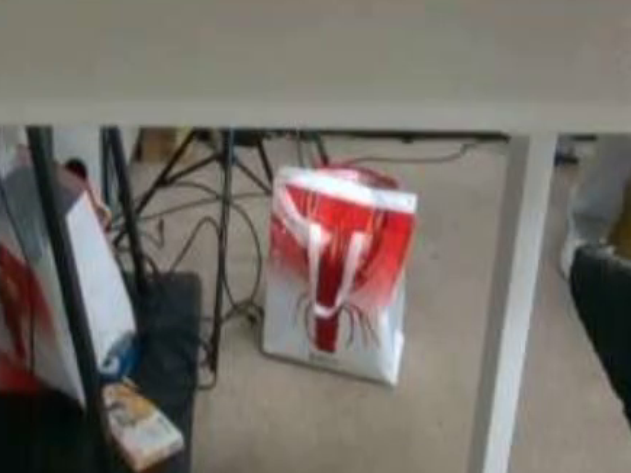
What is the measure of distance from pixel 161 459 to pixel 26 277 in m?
0.294

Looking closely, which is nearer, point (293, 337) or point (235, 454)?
point (235, 454)

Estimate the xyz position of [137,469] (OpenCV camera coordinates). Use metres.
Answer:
(-0.272, 0.267, 1.049)

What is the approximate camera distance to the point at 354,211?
4.576 ft

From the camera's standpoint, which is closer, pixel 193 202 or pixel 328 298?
pixel 328 298

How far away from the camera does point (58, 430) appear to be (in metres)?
1.114

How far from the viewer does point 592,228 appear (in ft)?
6.266

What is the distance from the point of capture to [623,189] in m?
1.822

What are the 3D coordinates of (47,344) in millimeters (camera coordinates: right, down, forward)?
(-426, 130, 1075)

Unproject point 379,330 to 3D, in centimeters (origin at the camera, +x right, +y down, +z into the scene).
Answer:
(12.0, 13.9, 142.0)

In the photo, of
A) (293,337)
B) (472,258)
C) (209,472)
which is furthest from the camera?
(472,258)

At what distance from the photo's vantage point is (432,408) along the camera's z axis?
4.629ft

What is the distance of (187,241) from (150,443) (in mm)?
899

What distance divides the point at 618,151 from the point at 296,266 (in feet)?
2.816

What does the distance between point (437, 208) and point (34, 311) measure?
4.966 ft

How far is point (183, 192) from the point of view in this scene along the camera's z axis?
87.93 inches

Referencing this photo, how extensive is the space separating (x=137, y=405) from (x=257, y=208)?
1001mm

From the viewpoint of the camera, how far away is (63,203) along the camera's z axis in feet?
3.429

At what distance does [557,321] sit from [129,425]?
3.508 ft

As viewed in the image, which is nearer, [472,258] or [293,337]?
[293,337]

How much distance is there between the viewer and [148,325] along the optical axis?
4.536 feet

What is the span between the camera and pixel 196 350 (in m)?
1.346

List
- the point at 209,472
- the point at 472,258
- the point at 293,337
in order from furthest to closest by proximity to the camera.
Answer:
the point at 472,258, the point at 293,337, the point at 209,472
